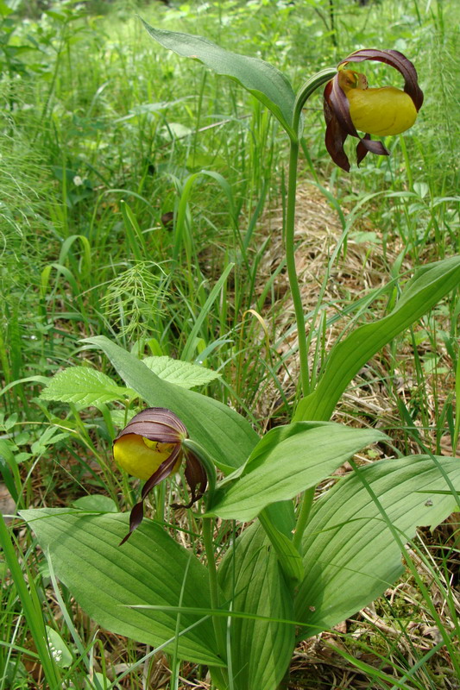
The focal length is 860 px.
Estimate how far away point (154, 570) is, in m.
0.48
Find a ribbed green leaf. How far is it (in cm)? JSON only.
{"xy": [128, 577], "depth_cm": 47.2}
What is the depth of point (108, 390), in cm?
51.6
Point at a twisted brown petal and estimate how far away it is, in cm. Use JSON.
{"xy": [148, 486], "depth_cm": 41.3}
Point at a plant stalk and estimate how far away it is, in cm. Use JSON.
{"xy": [213, 580], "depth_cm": 45.4}
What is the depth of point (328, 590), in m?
0.48
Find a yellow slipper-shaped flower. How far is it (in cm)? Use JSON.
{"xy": [368, 105], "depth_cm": 42.4}
